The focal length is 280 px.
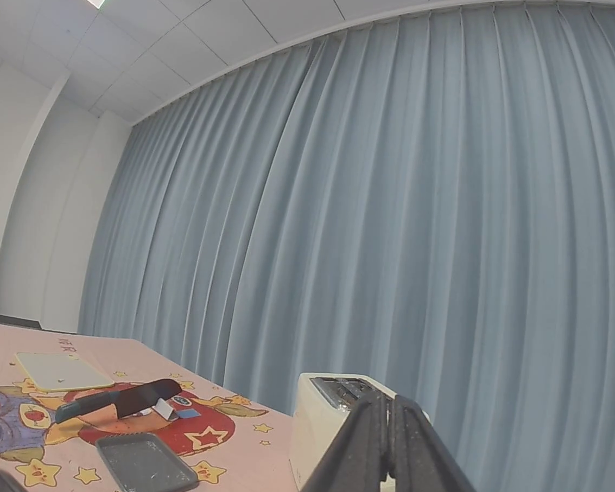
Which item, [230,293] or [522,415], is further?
[230,293]

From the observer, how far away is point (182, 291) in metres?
1.829

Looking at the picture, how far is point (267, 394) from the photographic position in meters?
1.238

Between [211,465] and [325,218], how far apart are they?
3.420 ft

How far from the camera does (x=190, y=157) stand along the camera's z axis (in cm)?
230.9

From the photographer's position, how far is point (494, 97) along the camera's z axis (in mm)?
981

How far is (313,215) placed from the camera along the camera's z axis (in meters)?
1.408

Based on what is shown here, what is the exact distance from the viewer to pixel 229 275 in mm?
1568

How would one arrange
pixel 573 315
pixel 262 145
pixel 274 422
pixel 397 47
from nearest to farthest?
pixel 274 422 → pixel 573 315 → pixel 397 47 → pixel 262 145

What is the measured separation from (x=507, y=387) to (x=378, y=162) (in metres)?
1.050

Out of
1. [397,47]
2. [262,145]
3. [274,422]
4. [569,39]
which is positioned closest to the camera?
[274,422]

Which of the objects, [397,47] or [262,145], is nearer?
[397,47]

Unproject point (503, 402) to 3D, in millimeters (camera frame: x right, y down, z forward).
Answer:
(617, 533, 697)

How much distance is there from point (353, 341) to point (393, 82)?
1292 millimetres

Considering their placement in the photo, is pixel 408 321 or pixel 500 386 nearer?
pixel 500 386

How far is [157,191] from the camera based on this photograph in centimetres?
249.9

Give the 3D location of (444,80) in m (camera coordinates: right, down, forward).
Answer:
(0.628, -0.840, 1.164)

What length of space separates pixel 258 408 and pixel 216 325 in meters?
0.970

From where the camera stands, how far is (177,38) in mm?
2118

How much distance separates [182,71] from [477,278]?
3.139 metres

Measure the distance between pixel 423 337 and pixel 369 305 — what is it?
24.5 centimetres

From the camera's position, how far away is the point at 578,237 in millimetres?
671

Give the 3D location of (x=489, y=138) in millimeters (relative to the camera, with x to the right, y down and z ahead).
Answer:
(720, -460, 953)
